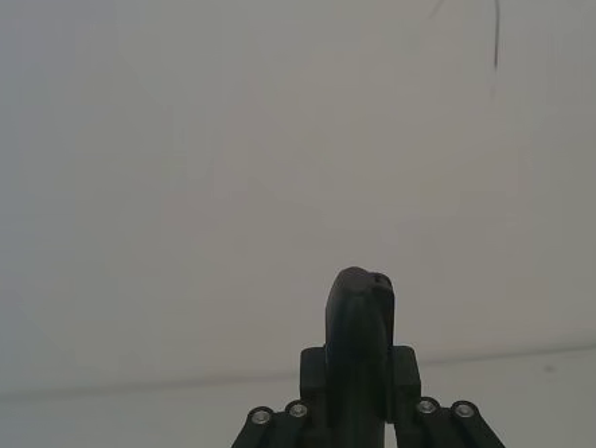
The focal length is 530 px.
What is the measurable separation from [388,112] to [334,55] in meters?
0.073

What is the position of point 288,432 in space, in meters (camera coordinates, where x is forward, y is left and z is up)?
(0.138, 0.002, -0.055)

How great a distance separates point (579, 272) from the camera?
0.506m

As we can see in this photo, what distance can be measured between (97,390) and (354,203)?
42.6 cm

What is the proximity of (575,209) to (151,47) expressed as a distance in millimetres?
443

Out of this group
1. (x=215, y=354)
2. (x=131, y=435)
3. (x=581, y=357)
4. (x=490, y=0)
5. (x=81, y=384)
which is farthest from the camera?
(x=81, y=384)

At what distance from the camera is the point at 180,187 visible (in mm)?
582

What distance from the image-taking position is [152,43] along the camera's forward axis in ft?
1.787

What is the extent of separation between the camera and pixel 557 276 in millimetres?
512

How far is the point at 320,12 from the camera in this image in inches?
19.56

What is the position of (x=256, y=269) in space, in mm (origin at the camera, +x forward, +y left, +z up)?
(589, 45, -51)

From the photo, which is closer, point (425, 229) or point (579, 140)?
point (579, 140)

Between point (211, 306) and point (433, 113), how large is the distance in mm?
324

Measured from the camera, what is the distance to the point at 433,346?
0.565 meters

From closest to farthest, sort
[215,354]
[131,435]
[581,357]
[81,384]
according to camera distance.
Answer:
[581,357] → [131,435] → [215,354] → [81,384]

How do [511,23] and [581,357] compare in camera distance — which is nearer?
[511,23]

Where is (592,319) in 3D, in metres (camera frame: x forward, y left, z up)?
(0.515, -0.300, -0.097)

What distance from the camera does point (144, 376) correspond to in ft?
2.197

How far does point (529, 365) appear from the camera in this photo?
0.514 metres

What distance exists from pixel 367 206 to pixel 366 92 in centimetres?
11.2

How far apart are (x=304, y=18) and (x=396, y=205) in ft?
0.645

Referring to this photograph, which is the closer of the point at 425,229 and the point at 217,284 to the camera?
the point at 425,229

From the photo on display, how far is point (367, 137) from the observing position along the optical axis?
51.9cm
